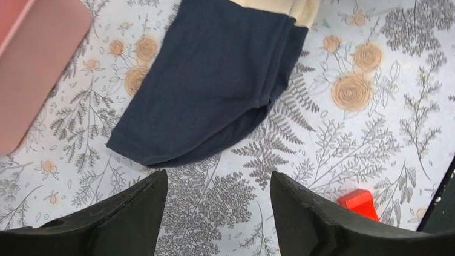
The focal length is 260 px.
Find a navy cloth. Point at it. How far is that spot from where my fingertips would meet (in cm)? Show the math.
Where the fingertips would meet: at (217, 179), depth ≈ 14.9 cm
Navy cloth: at (215, 83), depth ≈ 28.6 cm
Ahead = object depth - fingertip depth = 28.6 - 14.9 = 13.7 cm
Right of the fingertips ≈ -0.4 cm
Down from the fingertips ≈ -8.8 cm
Distance = √(ahead² + right² + down²) = √(13.7² + (-0.4)² + (-8.8)²) = 16.3 cm
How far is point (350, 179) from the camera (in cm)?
26.6
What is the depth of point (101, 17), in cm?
32.7
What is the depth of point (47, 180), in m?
0.321
